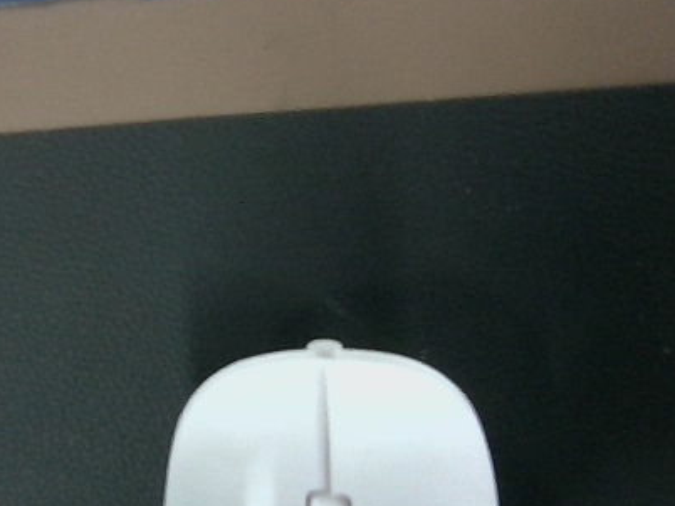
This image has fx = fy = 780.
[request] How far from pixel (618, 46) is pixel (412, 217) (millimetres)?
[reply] 50 mm
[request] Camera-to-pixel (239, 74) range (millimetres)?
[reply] 151 mm
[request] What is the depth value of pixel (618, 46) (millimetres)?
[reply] 156 mm
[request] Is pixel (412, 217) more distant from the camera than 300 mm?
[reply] no
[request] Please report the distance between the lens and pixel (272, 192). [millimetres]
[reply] 154 mm
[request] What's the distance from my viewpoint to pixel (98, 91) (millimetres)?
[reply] 150 mm
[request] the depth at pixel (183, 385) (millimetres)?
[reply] 157 mm
